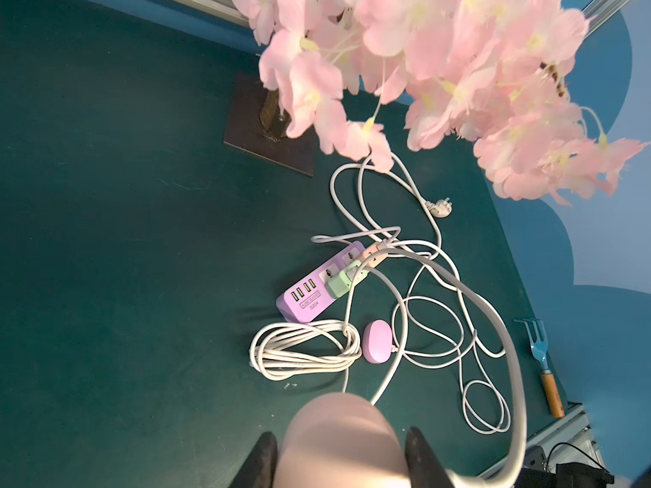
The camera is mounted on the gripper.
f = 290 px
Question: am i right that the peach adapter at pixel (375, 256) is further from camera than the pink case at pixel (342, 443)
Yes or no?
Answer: yes

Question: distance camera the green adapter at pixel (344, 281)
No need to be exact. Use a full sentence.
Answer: From the lens, the green adapter at pixel (344, 281) is about 0.37 m away.

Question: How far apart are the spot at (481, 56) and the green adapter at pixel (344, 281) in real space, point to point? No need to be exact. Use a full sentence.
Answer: Taking depth into account, the spot at (481, 56) and the green adapter at pixel (344, 281) are 0.28 m apart.

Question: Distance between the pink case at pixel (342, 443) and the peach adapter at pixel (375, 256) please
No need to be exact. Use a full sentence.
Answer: A string stretched from the pink case at pixel (342, 443) to the peach adapter at pixel (375, 256) would measure 0.33 m.

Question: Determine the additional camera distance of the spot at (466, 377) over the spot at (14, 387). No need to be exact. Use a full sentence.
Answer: The spot at (466, 377) is more remote from the camera than the spot at (14, 387) by 0.23 m.

